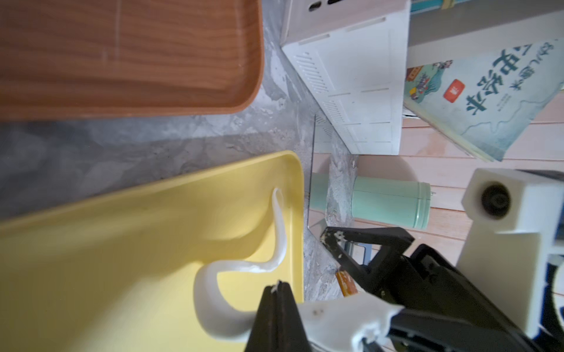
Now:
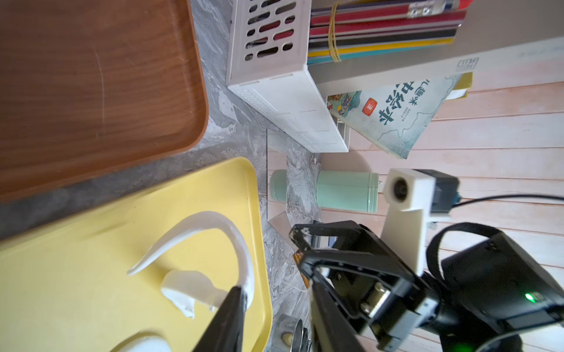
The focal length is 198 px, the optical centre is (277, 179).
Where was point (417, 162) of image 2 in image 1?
hidden
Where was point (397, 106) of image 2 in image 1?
[493, 92]
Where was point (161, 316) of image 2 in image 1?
out of view
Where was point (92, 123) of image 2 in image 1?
[98, 33]
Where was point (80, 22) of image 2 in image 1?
out of view
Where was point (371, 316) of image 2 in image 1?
out of view
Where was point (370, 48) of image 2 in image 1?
out of view
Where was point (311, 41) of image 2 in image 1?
out of view
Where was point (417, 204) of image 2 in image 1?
moved
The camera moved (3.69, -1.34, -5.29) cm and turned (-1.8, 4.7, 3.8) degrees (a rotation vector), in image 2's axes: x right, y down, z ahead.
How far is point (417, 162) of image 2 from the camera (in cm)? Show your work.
Match in image 1: hidden, so can't triangulate
Depth ~ 54.0 cm
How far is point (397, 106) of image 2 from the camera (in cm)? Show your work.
Match in image 1: (493, 92)
Lens distortion: small
With the camera's turn undone = (493, 92) rotated by (1.8, -4.7, -3.8) degrees = (457, 79)
Parallax in x = 457 - 397 = 60 px
Pixels from centre = 457 - 277 = 180 px
Depth = (focal length * move right - pixels from centre * move ahead) / parallax = (198 * 3.69 - 180 * (-5.29)) / 60 = (730.62 - (-952.2)) / 60 = 1682.82 / 60 = 28.0 cm
